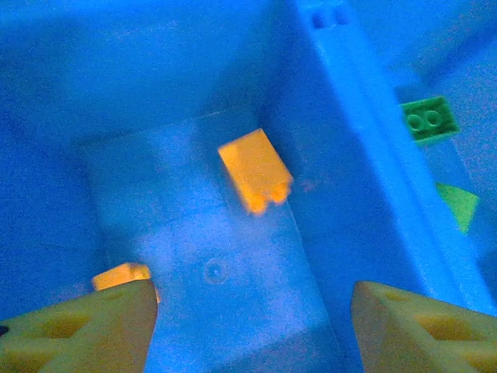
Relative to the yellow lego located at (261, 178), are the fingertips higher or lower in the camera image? Lower.
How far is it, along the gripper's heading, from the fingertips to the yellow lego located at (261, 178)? 0.101 meters.
